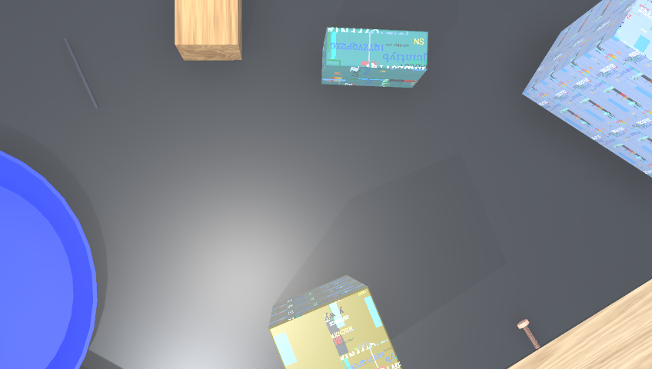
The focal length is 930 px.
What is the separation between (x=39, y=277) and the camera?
0.74 meters

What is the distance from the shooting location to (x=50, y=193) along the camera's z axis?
2.336ft

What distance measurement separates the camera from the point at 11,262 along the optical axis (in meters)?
0.74

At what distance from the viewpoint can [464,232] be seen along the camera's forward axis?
765mm

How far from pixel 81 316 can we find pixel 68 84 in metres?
0.19

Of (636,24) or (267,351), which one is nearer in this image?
(636,24)

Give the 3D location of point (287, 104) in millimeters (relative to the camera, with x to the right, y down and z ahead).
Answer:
(-32, -65, 765)

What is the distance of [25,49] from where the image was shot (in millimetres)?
759

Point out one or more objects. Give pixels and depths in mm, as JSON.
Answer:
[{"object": "box", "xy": [374, 57], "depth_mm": 686}, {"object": "bolt", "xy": [528, 332], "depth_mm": 756}]

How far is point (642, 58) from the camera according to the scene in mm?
561

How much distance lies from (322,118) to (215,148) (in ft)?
0.30

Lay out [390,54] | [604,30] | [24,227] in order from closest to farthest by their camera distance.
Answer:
1. [604,30]
2. [390,54]
3. [24,227]

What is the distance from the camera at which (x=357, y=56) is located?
0.69 m

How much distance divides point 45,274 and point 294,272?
0.20m

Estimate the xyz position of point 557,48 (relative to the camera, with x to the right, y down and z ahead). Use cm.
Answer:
(18.4, -10.9, 74.3)

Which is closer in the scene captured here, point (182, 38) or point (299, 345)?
point (299, 345)

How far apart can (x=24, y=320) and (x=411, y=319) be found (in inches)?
12.17

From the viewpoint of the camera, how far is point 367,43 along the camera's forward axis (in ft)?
2.25
